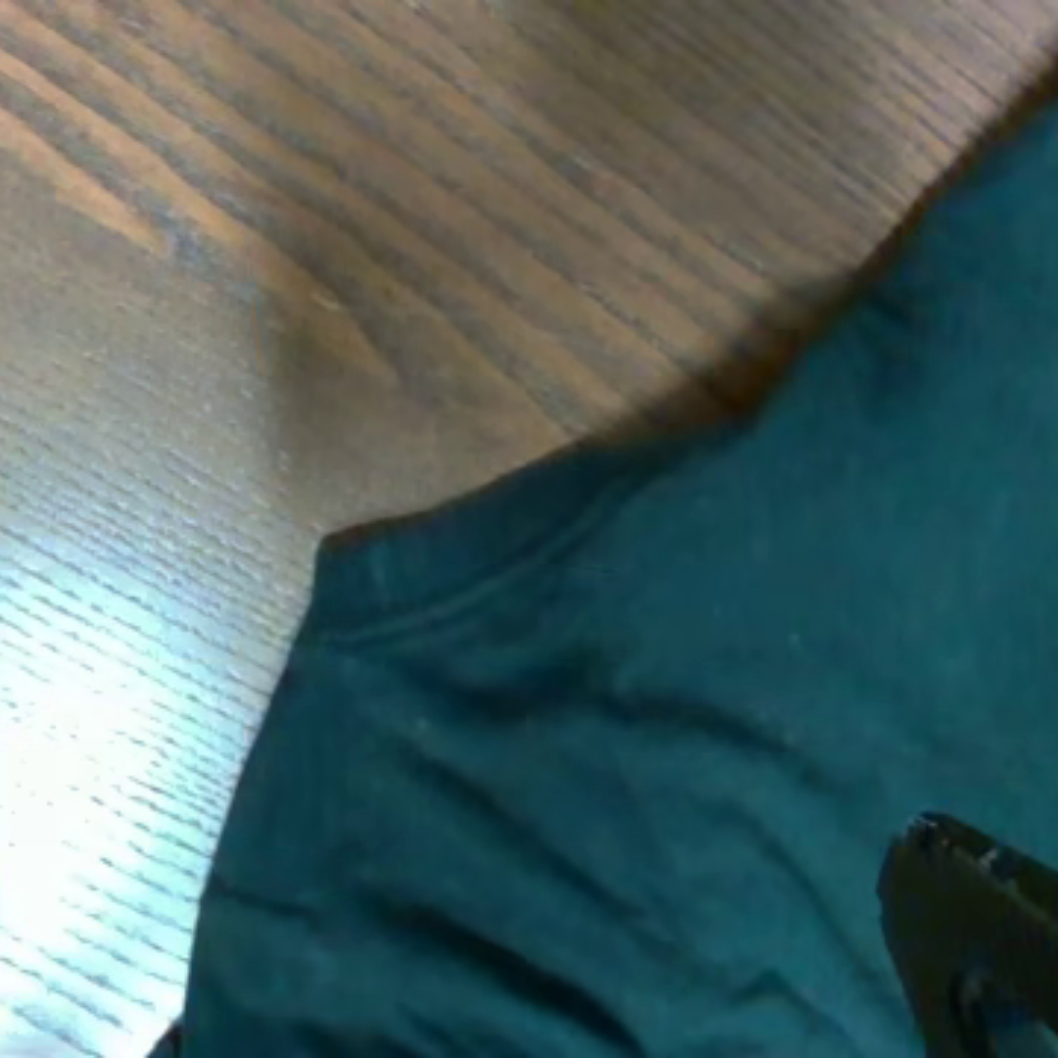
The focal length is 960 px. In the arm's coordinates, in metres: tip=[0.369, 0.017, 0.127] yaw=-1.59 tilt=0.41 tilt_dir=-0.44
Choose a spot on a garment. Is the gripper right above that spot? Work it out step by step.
Garment: pixel (977, 592)
Spot straight below the gripper: (336, 621)
Error right in the picture ≈ 0.171 m
Error up in the picture ≈ 0.004 m
Picture right, in the arm's axes = (cos(yaw), sin(yaw)) = (cos(-1.59), sin(-1.59)) = (-0.019, -1.000)
Picture up, in the arm's axes = (-sin(yaw), cos(yaw)) = (1.000, -0.019)
Move = error right × picture right + error up × picture up = 0.171 × (-0.019, -1.000) + 0.004 × (1.000, -0.019) = (0.001, -0.171) m
New position = tip + move = (0.369, 0.017) + (0.001, -0.171) = (0.370, -0.154) m
Length of the move = √(0.001² + (-0.171)²) = 0.171 m
Lined up (within 0.02 m)? 0.171 ≥ 0.02, so no
